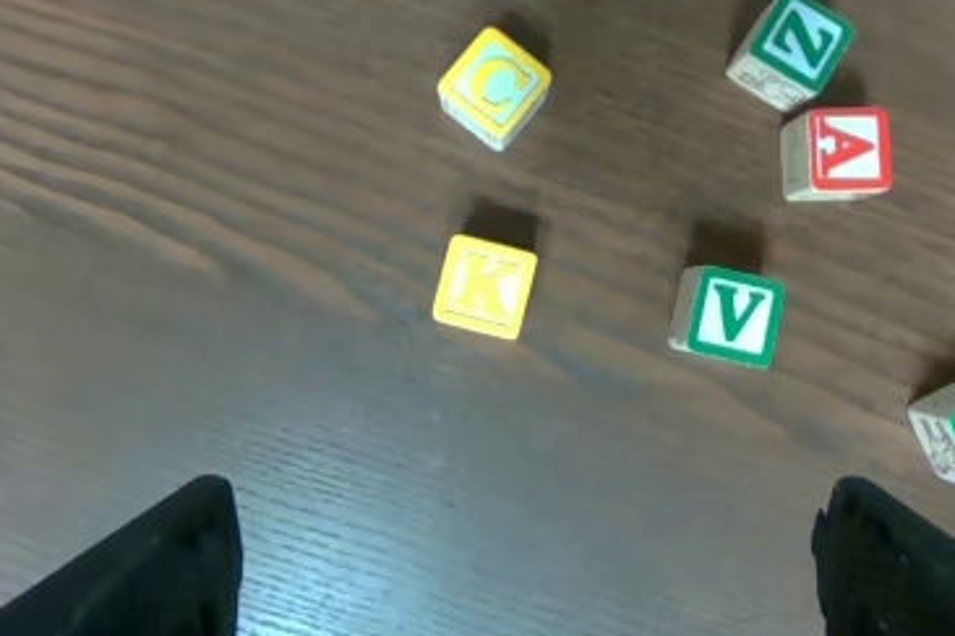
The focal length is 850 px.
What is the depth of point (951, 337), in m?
0.324
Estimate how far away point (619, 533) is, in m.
0.312
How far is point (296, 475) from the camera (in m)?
0.309
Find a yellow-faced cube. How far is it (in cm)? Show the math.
Position in the image: (497, 84)
Edges: (464, 127), (524, 51)
Span in pixels = sqrt((524 - 464)**2 + (127 - 51)**2) = 97 px
Physical span ~ 3.4 cm
Depth = focal length * physical span / span in pixels = 850 * 3.4 / 97 = 29.8 cm
